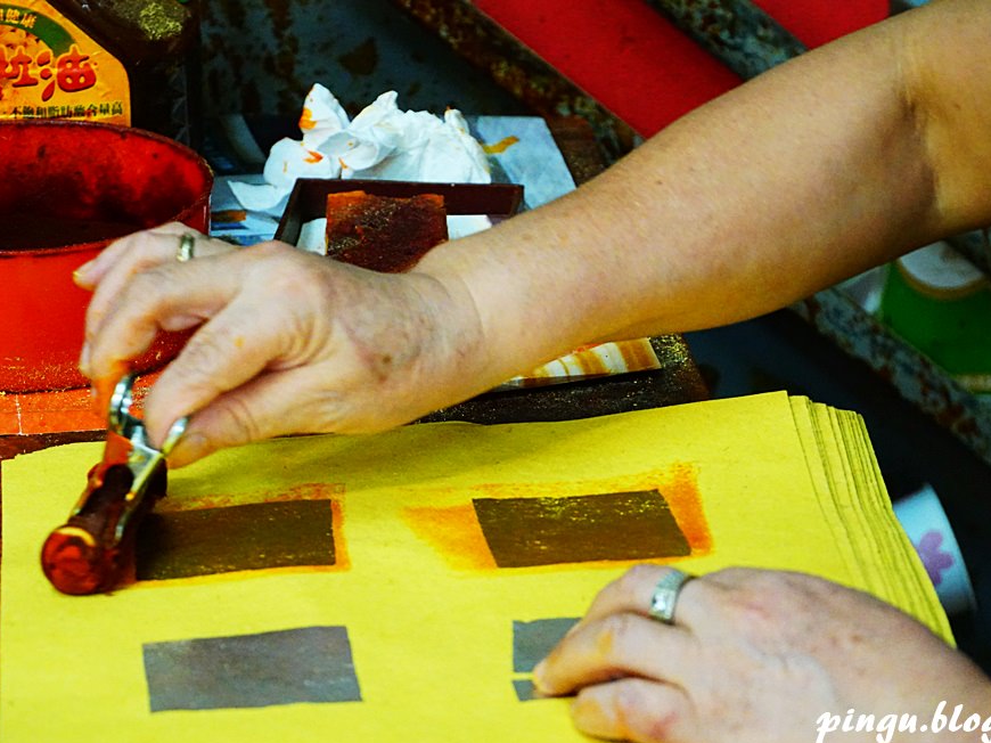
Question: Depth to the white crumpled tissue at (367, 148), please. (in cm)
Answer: Approximately 88.7 centimeters

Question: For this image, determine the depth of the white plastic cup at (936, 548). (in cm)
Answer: Approximately 83.6 centimeters

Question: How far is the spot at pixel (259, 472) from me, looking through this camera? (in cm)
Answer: Approximately 70.1 centimeters

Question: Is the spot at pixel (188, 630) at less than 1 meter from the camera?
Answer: Yes

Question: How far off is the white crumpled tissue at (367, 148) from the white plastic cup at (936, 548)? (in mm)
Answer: Approximately 305 millimeters

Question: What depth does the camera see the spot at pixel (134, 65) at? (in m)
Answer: Approximately 0.817 meters

